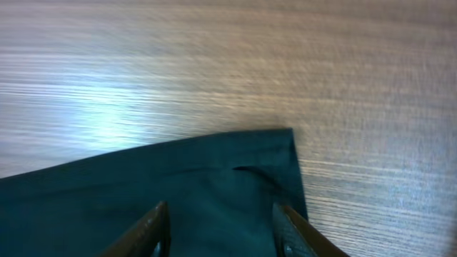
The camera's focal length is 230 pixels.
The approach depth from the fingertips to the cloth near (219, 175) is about 71 millimetres.
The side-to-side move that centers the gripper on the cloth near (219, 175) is 5 millimetres left.
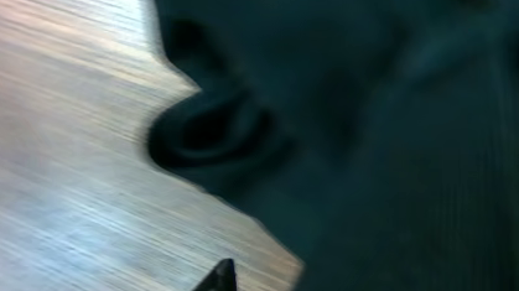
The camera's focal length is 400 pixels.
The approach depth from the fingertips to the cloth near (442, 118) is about 28 millimetres.
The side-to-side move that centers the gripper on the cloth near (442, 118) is 37 millimetres right.
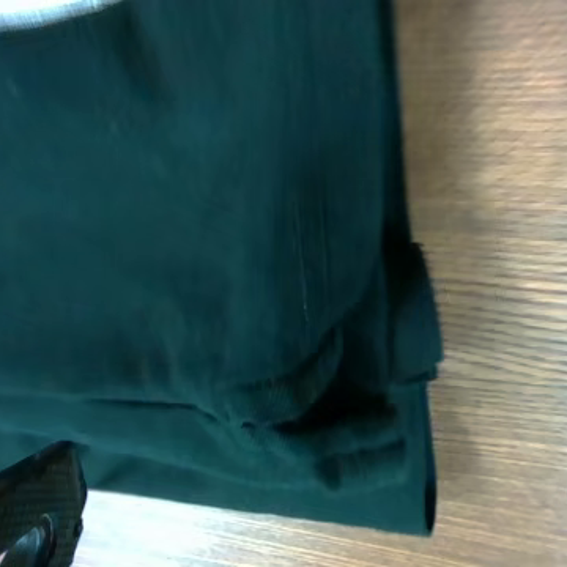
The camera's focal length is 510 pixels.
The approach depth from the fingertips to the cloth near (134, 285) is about 86 millimetres.
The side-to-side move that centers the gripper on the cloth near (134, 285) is 70 millimetres left.
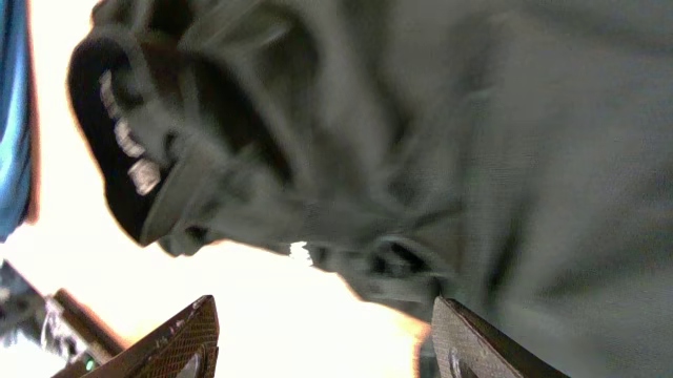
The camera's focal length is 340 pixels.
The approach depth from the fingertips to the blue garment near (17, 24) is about 296 millimetres.
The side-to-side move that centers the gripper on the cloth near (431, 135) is 42 millimetres right.
